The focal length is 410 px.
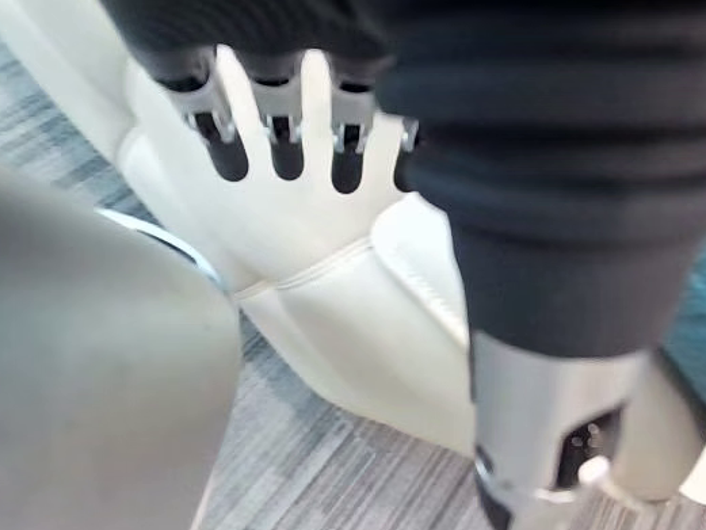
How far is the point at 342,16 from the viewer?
0.063 meters

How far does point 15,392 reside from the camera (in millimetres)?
125

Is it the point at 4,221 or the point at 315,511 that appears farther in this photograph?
the point at 315,511

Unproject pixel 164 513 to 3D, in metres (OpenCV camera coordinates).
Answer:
(-0.058, 0.076, 0.122)

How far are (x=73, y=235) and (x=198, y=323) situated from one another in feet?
0.154

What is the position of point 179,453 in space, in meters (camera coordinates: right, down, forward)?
(-0.055, 0.060, 0.127)

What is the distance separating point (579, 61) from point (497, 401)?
0.052 m

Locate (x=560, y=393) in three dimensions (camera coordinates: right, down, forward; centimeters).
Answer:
(3.2, 2.0, 6.4)

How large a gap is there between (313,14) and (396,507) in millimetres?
739

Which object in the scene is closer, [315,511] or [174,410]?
[174,410]

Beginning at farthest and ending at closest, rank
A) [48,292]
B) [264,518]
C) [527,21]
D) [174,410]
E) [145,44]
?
[264,518], [174,410], [48,292], [145,44], [527,21]

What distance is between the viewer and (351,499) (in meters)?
0.628

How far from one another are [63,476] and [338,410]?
53.3 centimetres

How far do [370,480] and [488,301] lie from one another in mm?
674

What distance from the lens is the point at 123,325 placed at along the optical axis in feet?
0.380

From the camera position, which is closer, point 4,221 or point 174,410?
point 4,221

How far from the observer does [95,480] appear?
105 millimetres

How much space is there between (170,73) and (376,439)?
2.164 feet

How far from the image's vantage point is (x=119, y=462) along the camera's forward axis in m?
0.109

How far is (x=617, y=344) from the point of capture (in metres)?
0.061

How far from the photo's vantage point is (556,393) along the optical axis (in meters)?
0.065

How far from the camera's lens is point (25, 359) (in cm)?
10.0

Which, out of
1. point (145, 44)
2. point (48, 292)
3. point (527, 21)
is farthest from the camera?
point (48, 292)
